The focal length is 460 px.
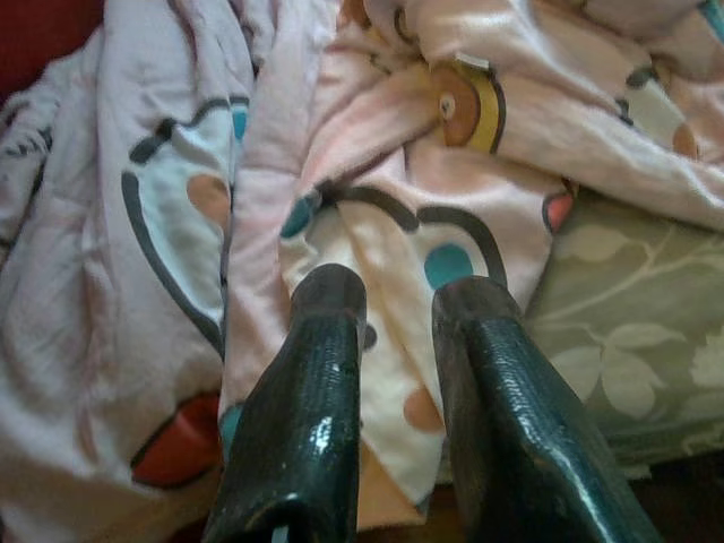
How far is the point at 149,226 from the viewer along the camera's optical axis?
0.819 ft

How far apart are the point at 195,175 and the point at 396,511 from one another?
216 mm

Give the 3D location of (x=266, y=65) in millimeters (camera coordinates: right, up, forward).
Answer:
(-70, 150, 329)

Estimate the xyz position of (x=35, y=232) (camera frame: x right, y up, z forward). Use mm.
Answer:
(-179, 22, 248)

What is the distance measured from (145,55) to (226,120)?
0.08 meters

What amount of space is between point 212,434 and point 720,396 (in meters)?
0.28

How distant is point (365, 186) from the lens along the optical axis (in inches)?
9.99

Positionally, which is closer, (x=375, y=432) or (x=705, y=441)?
(x=375, y=432)

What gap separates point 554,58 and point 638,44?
0.199ft

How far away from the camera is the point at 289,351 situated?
0.07 metres

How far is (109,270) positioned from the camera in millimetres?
236

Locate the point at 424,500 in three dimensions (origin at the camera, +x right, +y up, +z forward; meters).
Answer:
(0.030, -0.112, 0.223)

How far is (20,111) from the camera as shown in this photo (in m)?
0.29

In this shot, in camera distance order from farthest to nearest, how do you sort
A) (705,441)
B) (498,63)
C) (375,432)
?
(705,441)
(498,63)
(375,432)

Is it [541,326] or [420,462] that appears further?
[541,326]

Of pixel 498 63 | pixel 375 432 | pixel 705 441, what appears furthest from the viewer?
pixel 705 441

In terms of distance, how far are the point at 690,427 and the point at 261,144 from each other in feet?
1.04

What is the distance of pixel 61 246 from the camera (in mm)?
245

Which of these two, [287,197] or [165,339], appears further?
[287,197]

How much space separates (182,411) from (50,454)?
5.9cm

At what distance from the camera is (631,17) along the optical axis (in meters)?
0.26

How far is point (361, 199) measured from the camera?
25.2 cm

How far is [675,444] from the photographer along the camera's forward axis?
0.30 meters
